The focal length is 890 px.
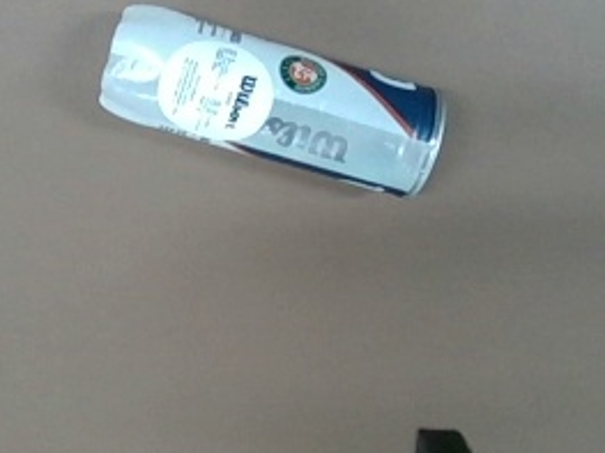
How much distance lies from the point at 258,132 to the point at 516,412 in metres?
0.302

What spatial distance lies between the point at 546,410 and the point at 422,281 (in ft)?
0.455

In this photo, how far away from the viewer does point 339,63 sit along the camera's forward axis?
22.34 inches

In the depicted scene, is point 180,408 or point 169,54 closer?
point 169,54

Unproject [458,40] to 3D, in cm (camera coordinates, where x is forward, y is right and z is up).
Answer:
(62.5, 10.7, 13.0)

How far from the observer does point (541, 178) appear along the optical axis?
65.5 cm

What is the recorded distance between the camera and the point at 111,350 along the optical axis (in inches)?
25.28

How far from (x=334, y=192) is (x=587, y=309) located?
207 mm

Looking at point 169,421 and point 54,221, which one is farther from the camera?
point 169,421

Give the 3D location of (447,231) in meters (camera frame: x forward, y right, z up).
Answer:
(0.655, 0.102, -0.002)

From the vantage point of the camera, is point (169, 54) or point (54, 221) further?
point (54, 221)

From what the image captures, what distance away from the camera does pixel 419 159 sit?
0.569 metres

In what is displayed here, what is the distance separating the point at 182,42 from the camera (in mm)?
534

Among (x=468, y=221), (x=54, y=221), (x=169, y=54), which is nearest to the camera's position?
(x=169, y=54)

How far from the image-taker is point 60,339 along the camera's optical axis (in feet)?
2.084

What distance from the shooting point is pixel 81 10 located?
585 mm

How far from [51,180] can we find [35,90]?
0.064 meters

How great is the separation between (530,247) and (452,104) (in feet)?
0.393

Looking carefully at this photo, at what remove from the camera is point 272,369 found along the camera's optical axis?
66.1 centimetres

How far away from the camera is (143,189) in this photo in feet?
2.031

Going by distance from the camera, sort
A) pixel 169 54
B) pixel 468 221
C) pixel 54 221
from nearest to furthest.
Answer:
pixel 169 54 < pixel 54 221 < pixel 468 221

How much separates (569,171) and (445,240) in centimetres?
10.1

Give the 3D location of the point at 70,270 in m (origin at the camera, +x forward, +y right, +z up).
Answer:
(0.625, -0.165, -0.031)
